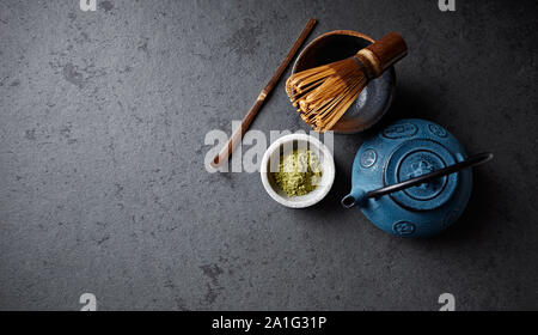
Tell me how far into the scene the small white bowl near (285, 148) sits, measured from the camera. Reply in plain English. Estimated at 0.472m.
0.3m: is the dark ceramic bowl near (371, 92) farther than that from the camera? Yes
how far away is the teapot lid from the camera in this shot
Reply in plain English. Around 0.401m.
please estimate depth for the bamboo scoop near (262, 98)
Reply in plain English. The bamboo scoop near (262, 98) sits about 0.491m away.
From the dark ceramic bowl near (371, 92), how far is the bamboo scoop near (262, 98)? Reply in plain English. About 0.117m apart.
Please tell me whether the bamboo whisk near (341, 81) or the surface at (133, 148) is farther from the camera. Reply in plain English. The surface at (133, 148) is further.
i need the depth for the surface at (13, 66)
Reply in plain English. 0.516m.
